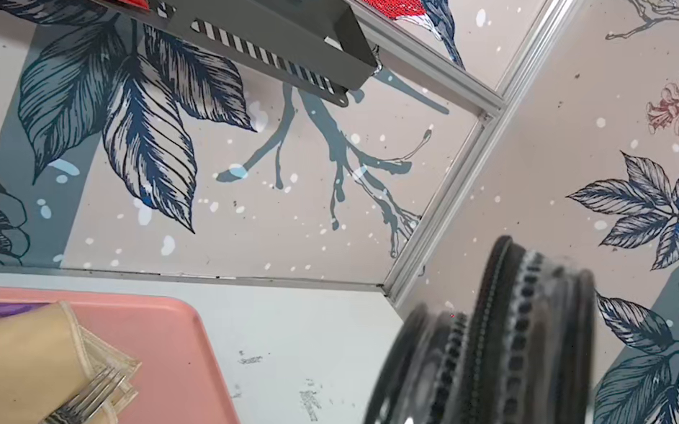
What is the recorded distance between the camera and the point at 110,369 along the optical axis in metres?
0.55

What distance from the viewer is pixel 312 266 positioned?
0.92 meters

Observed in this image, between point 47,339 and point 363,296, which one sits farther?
point 363,296

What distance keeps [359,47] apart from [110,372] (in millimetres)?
407

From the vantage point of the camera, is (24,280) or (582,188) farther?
(582,188)

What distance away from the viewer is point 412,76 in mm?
790

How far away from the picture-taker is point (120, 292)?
669 mm

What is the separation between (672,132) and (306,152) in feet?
1.85

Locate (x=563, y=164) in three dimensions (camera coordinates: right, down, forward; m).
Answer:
(0.389, -0.078, 0.778)

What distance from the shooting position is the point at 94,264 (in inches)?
28.21

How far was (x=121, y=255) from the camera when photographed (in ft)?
2.39

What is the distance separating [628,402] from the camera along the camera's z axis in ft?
2.13

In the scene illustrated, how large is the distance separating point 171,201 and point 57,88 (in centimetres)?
18.3

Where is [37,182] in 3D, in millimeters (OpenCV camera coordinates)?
(-320, -32, 638)

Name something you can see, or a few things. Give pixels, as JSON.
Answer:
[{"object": "case", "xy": [487, 416]}]

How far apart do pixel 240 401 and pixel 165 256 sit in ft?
0.81

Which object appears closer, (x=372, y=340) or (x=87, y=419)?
(x=87, y=419)

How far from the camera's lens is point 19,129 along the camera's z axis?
0.60 meters
